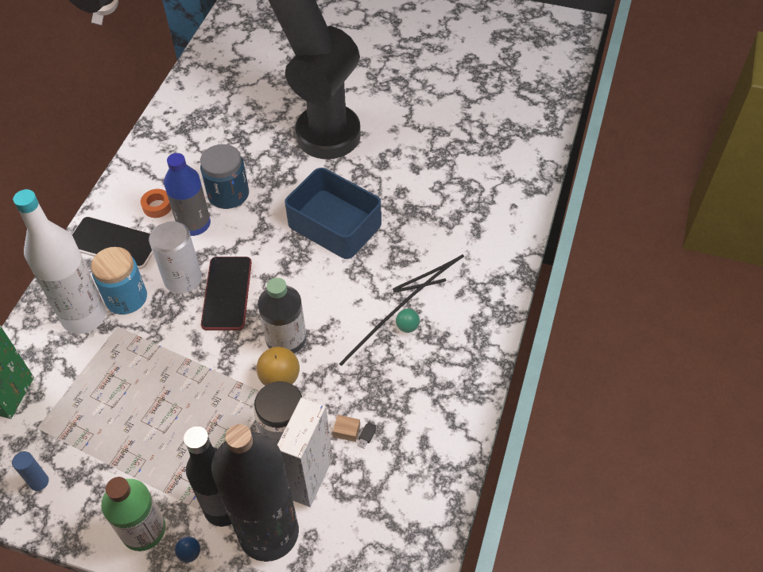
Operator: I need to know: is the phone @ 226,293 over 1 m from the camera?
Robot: Yes
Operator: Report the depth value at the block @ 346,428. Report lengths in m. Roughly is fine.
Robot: 1.4 m
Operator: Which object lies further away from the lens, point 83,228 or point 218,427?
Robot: Point 83,228
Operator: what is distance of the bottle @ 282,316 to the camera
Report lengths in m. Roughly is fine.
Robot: 1.4 m
